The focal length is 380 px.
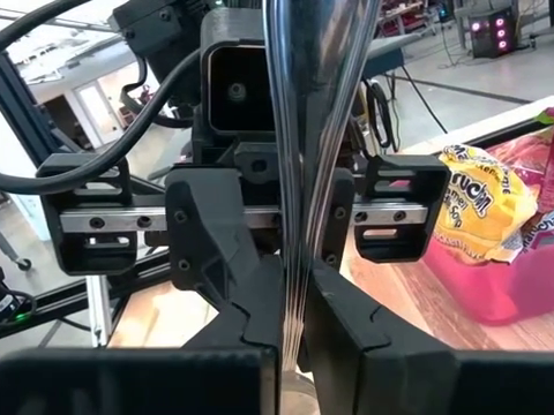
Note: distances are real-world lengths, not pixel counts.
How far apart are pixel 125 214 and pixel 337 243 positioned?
9.3 centimetres

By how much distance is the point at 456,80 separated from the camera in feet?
13.65

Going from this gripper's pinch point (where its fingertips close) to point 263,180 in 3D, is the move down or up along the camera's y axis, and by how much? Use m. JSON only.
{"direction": "up", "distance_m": 0.031}

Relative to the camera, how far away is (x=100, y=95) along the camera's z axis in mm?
4271

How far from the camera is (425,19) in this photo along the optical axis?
5.37 metres

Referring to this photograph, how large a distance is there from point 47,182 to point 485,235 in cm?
27.0

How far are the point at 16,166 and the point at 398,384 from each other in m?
4.12

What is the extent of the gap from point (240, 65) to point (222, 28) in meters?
0.02

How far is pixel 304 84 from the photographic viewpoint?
95 millimetres

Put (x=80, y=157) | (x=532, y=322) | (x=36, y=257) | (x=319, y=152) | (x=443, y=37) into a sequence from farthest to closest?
(x=443, y=37), (x=36, y=257), (x=532, y=322), (x=80, y=157), (x=319, y=152)

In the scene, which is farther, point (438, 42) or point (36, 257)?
point (438, 42)

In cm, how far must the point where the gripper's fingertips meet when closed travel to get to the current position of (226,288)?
3.4

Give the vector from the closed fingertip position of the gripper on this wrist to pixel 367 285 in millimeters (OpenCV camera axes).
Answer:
(90, 63, 293)

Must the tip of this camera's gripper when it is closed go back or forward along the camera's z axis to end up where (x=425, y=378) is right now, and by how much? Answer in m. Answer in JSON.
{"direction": "back", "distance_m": 0.067}

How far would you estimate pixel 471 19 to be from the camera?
14.862 ft

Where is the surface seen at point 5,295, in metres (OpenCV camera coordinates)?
(-0.449, 0.146, 0.596)

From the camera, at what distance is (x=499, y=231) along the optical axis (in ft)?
0.86

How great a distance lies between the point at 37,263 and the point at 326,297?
12.652 ft

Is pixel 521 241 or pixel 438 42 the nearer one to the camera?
pixel 521 241

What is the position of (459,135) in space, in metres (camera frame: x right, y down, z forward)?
(0.312, -0.123, 0.657)

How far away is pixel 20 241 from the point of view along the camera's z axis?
3.82 m

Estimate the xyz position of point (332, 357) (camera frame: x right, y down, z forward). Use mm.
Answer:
(11, 29, 73)

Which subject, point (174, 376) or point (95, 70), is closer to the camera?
point (174, 376)

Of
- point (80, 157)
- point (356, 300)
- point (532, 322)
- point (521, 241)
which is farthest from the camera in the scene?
point (532, 322)

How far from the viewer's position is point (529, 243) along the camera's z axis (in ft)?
0.92

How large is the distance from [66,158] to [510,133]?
2.000ft

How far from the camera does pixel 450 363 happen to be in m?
0.04
